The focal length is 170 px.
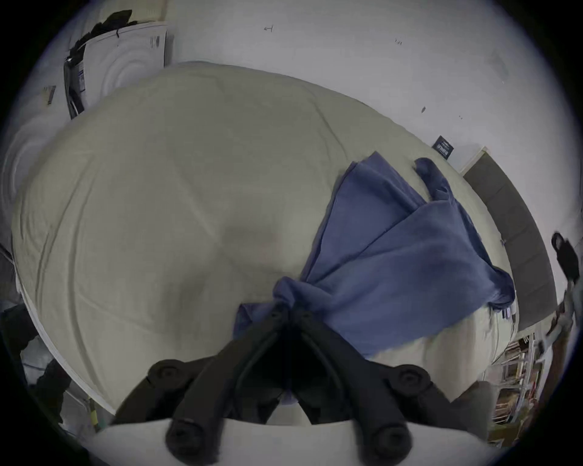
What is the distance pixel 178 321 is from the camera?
0.092 m

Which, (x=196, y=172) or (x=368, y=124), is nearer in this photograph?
(x=196, y=172)

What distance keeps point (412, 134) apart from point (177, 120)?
1115mm

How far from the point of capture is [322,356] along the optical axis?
60 mm

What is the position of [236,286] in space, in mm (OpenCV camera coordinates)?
(-39, 37, 115)

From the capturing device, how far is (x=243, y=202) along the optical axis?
15.0 cm

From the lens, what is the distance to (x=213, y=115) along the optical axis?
0.706 feet

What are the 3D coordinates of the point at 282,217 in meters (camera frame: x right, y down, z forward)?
(-0.009, -0.014, 0.154)

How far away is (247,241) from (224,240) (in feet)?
0.060

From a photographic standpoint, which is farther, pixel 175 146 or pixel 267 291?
pixel 175 146

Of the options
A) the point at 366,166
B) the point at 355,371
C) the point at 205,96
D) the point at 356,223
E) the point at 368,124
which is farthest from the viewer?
the point at 368,124

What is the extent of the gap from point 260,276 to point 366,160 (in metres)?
0.248

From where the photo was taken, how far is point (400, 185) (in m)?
0.248

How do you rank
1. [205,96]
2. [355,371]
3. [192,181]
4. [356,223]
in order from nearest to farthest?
[355,371] → [192,181] → [356,223] → [205,96]

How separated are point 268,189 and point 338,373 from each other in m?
0.156

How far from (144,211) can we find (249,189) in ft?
0.336

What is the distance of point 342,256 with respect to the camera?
0.158 metres

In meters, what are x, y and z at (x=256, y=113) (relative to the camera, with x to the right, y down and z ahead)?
(-0.061, -0.206, 0.245)

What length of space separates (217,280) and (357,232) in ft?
0.464

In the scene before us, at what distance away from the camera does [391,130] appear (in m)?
0.512

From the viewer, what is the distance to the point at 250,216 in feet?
0.478

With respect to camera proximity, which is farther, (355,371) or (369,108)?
(369,108)

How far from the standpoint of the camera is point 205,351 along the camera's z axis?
0.291ft
